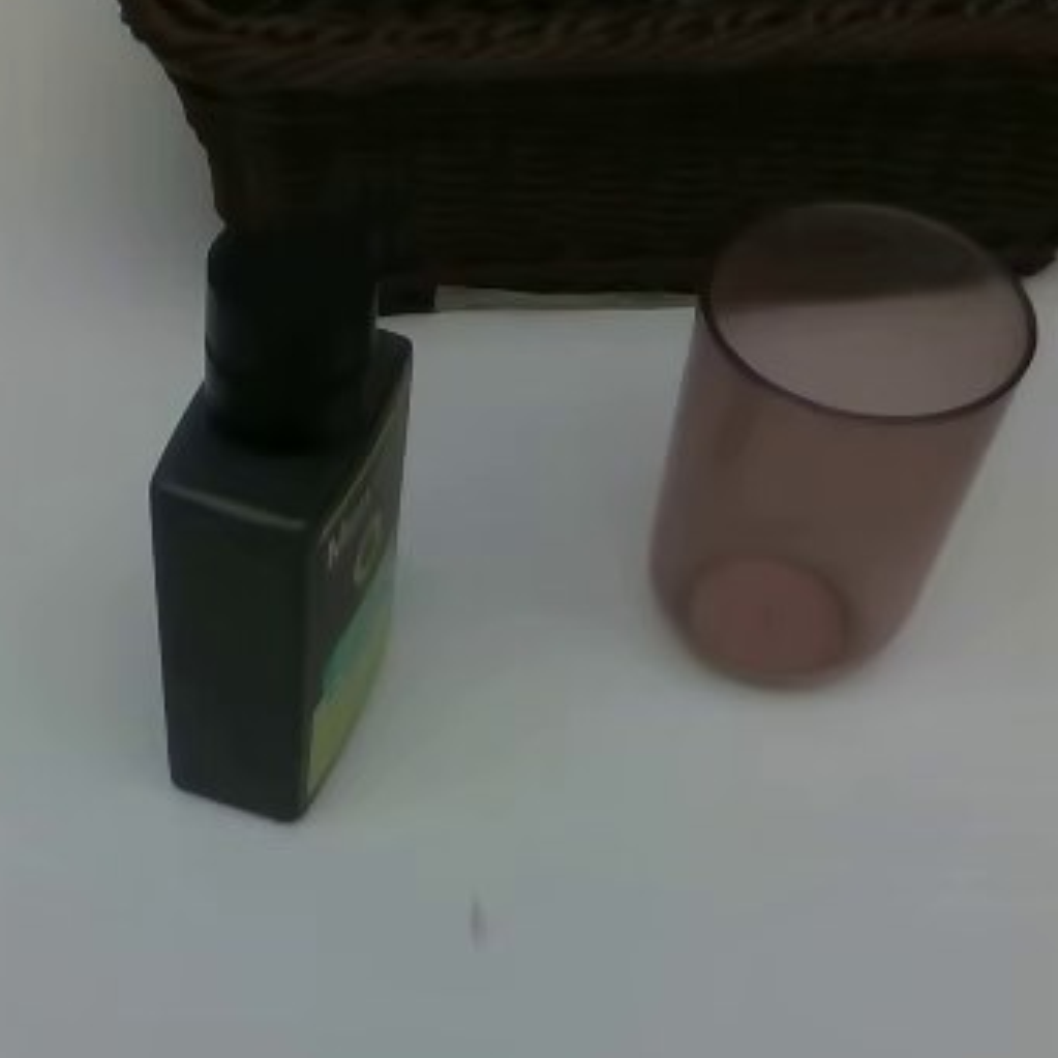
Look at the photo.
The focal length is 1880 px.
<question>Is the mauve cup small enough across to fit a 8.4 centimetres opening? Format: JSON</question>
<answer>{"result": true}</answer>
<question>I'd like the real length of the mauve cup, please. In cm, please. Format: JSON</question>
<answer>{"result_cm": 11.1}</answer>
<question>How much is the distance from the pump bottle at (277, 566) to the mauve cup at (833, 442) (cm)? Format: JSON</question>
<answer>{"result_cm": 11.7}</answer>
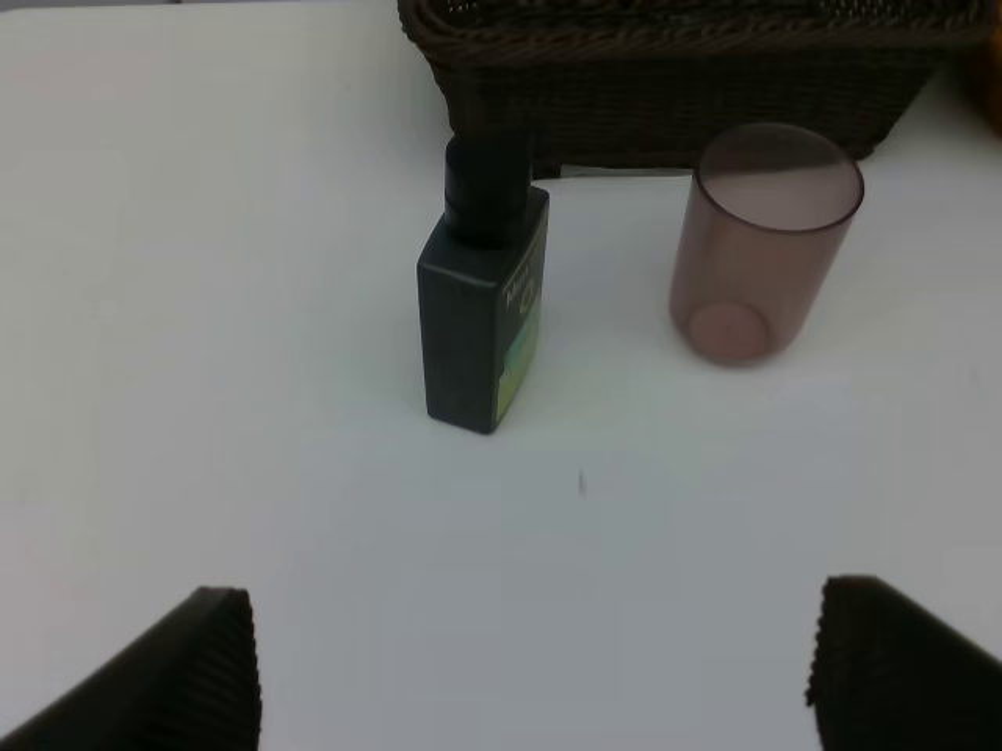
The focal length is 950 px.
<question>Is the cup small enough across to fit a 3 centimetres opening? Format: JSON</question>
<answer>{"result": false}</answer>
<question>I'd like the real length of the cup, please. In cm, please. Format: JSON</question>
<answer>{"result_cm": 10.9}</answer>
